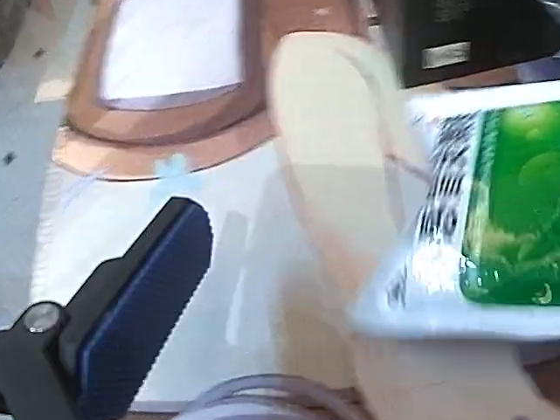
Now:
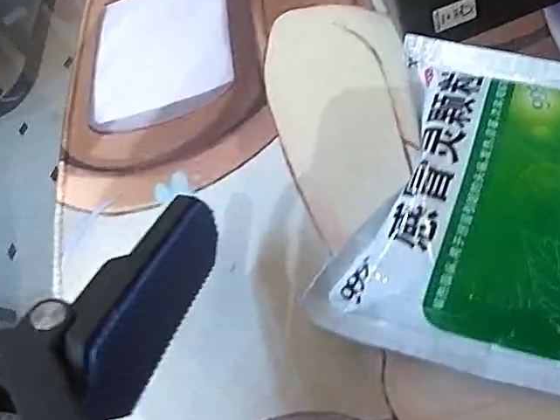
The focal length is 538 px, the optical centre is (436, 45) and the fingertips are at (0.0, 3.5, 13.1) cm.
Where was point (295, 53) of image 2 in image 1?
[298, 69]
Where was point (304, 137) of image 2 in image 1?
[299, 141]
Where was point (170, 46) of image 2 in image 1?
[181, 44]
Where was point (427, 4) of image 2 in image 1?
[422, 43]
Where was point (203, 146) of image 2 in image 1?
[204, 134]
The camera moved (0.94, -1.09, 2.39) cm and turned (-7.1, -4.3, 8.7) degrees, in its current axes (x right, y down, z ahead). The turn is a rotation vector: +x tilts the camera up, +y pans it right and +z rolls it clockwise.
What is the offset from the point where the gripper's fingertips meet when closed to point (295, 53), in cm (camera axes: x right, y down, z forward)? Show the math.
In image 1: (298, 69)
Lens distortion: small
Corrected for the turn = (298, 69) rotated by (7.1, 4.3, -8.7) degrees = (340, 20)
Disparity in x = 340 - 295 = 45 px
Pixels from centre = 340 - 436 = -96 px
Depth = (focal length · move right - pixels from centre · move ahead) / disparity = (538 · 0.94 - (-96) · 2.39) / 45 = (505.72 - (-229.44)) / 45 = 735.16 / 45 = 16.3 cm
Right of the camera = (x - centre x) · depth / focal length = (295 - 436) · 16.3 / 538 = -4.3 cm
Down from the camera = (y - centre y) · depth / focal length = (53 - 45) · 16.3 / 538 = 0.2 cm
From the fingertips = (right, down, depth) - fingertips = (-4.3, 0.2, 16.3) - (0.0, 3.5, 13.1) = (-4.3, -3.3, 3.2) cm
Between the fingers? no
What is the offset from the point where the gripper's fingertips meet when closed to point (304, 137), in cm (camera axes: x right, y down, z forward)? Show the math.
In image 1: (299, 141)
Lens distortion: small
Corrected for the turn = (299, 141) rotated by (7.1, 4.3, -8.7) degrees = (354, 89)
Disparity in x = 354 - 304 = 50 px
Pixels from centre = 354 - 436 = -82 px
Depth = (focal length · move right - pixels from centre · move ahead) / disparity = (538 · 0.94 - (-82) · 2.39) / 50 = (505.72 - (-195.98)) / 50 = 701.7 / 50 = 14.0 cm
Right of the camera ≈ -3.6 cm
Down from the camera ≈ 2.5 cm
From the fingertips = (right, down, depth) - fingertips = (-3.6, 2.5, 14.0) - (0.0, 3.5, 13.1) = (-3.6, -1.0, 0.9) cm
Between the fingers? maybe
